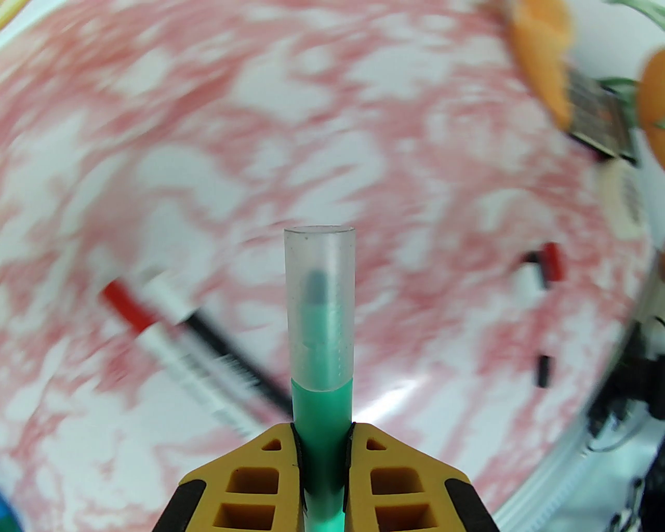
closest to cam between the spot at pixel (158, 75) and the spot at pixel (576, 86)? the spot at pixel (158, 75)
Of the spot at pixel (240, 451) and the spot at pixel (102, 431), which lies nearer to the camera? the spot at pixel (240, 451)
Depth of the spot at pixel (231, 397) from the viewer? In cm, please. roughly 21.4 centimeters
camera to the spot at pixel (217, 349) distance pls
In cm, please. roughly 20.1 centimeters
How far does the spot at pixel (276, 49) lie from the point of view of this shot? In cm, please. roughly 23.9 centimeters
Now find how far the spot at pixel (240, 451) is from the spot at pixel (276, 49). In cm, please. roughly 27.6 centimeters
